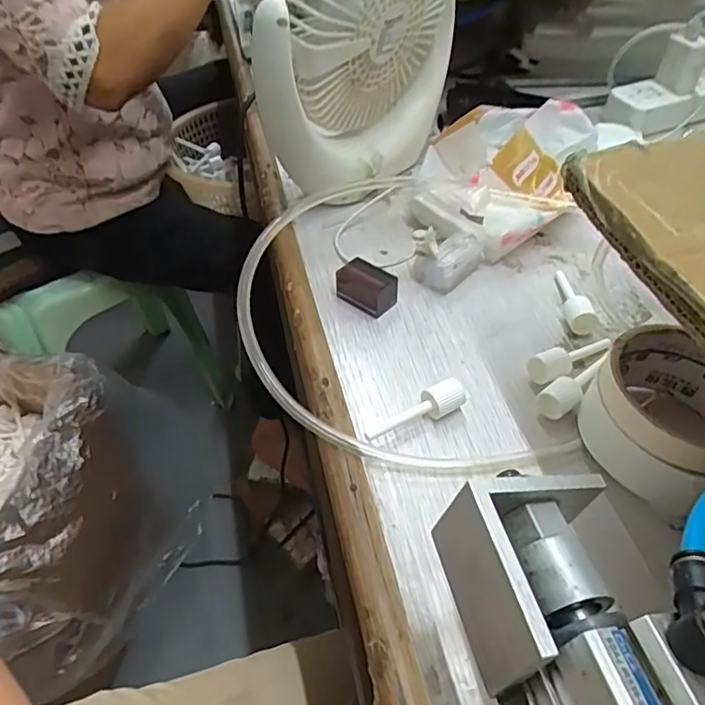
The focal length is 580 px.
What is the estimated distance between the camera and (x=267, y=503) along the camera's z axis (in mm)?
1037

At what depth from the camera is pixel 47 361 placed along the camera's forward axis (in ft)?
2.321

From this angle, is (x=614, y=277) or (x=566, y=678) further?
(x=614, y=277)

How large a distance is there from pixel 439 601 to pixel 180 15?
563mm

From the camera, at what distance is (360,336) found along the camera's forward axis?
392mm

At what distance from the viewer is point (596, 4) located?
0.670 meters

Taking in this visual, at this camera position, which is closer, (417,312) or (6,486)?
(417,312)

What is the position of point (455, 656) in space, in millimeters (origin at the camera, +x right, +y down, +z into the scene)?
(45, 133, 251)

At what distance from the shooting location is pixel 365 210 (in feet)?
1.594

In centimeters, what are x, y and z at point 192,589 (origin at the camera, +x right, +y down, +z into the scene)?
(-27.8, 41.3, 100.5)

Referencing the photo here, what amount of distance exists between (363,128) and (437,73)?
0.285 feet

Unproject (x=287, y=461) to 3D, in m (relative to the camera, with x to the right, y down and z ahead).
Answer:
(-0.115, 0.192, 1.014)

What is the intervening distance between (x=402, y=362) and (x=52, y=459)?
0.443 metres

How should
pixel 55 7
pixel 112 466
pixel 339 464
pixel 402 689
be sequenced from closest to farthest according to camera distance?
pixel 402 689 → pixel 339 464 → pixel 55 7 → pixel 112 466

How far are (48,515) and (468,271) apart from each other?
0.490m

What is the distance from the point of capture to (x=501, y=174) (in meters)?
0.455

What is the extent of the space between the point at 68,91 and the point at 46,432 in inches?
14.06

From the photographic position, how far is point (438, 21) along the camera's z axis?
479mm

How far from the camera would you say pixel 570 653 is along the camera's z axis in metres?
0.168

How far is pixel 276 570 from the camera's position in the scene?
3.214 ft

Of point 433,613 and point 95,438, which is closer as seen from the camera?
point 433,613

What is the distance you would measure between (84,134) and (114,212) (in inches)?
4.25

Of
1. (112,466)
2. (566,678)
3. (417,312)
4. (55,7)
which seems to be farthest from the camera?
(112,466)
